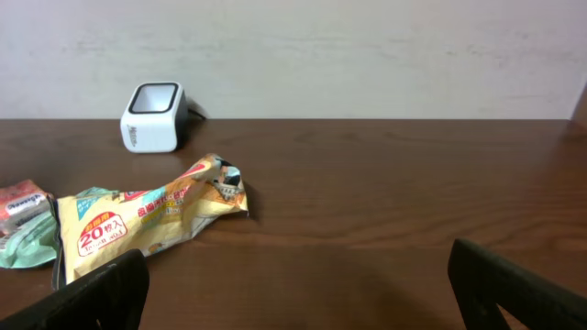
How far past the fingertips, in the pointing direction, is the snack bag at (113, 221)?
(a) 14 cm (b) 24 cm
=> a
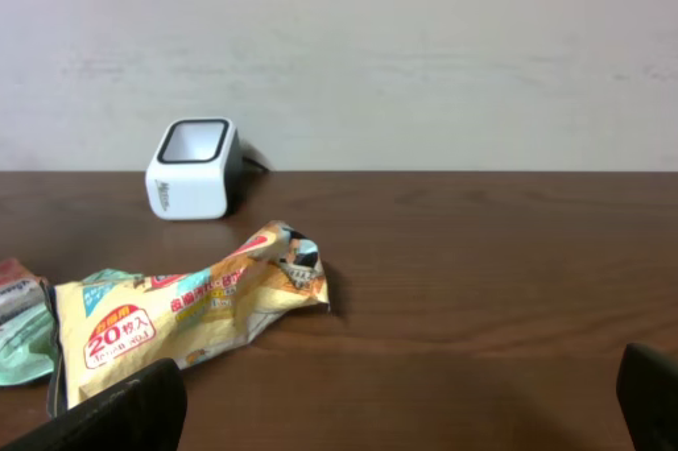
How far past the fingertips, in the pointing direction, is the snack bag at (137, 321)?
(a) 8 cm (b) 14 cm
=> b
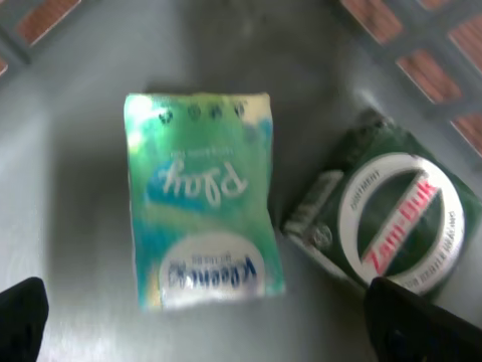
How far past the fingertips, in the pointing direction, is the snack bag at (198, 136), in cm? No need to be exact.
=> 4 cm
